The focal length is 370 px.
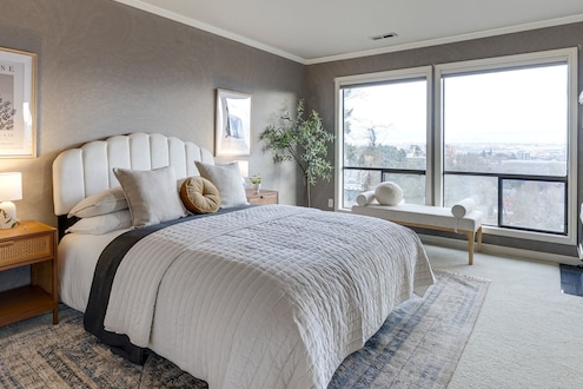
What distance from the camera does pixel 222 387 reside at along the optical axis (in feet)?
5.34

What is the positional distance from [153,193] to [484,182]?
4.04m

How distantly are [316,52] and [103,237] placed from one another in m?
4.19

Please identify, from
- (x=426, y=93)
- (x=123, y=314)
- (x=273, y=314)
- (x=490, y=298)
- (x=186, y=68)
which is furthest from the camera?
(x=426, y=93)

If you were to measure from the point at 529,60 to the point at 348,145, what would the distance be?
2546mm

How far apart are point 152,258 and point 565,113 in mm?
4621

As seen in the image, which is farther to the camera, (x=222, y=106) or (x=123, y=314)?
(x=222, y=106)

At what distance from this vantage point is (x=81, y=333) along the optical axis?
8.32ft

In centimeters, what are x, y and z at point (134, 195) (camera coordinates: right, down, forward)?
(-119, 0, 277)

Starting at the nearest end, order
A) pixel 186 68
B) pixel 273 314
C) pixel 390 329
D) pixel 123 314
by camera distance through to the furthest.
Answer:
pixel 273 314
pixel 123 314
pixel 390 329
pixel 186 68

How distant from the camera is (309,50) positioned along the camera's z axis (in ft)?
17.9

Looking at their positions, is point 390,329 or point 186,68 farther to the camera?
point 186,68

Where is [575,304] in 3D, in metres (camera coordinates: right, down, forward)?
(2.36, 0.92, 3.23)

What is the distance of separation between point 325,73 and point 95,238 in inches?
176

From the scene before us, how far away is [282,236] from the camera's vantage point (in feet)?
8.10

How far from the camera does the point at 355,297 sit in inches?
81.0

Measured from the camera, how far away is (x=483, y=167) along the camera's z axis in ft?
15.9

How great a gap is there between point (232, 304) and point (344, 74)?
15.9ft

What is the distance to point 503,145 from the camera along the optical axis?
4706mm

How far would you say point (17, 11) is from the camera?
109 inches

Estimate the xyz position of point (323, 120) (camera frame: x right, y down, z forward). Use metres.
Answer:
(0.50, -1.19, 6.06)

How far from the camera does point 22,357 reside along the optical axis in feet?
7.23

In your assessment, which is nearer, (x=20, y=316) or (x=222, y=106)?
(x=20, y=316)
